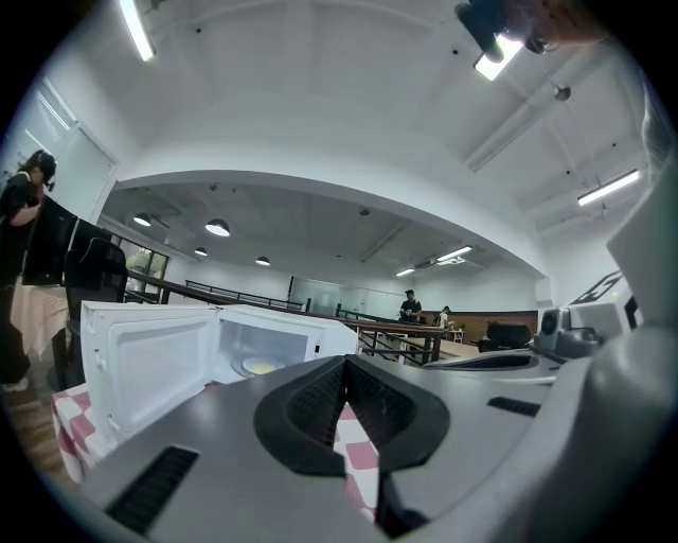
The distance between the camera and pixel (x=361, y=129) comes out to 1.61 m.
In camera coordinates, pixel (x=469, y=263) has a depth of 3.91 m.
A straight line from pixel (x=434, y=277) to pixel (x=361, y=129) would be 5.60 m long.
The depth of pixel (x=434, y=277) is 5.67 m.
